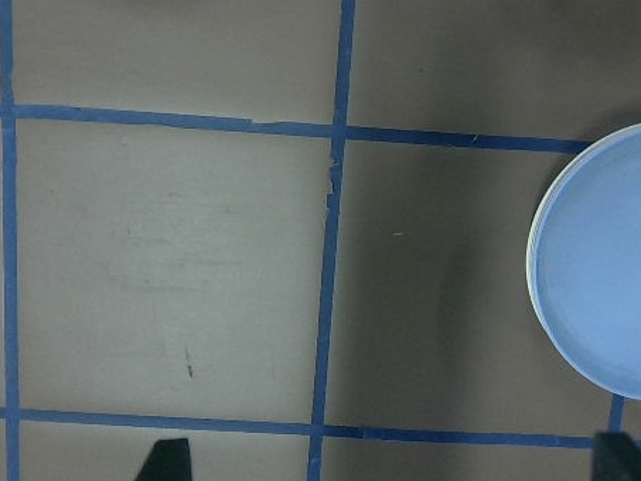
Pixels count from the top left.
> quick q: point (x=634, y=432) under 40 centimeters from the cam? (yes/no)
no
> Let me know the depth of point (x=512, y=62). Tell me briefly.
Roughly 47.6 centimeters from the viewpoint.
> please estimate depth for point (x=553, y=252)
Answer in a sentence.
I'd estimate 49.6 centimeters.
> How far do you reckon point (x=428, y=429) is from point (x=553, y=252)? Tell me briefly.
Around 17.6 centimeters.
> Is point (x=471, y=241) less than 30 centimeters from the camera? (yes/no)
no
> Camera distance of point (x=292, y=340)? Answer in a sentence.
The depth is 52.4 centimeters.
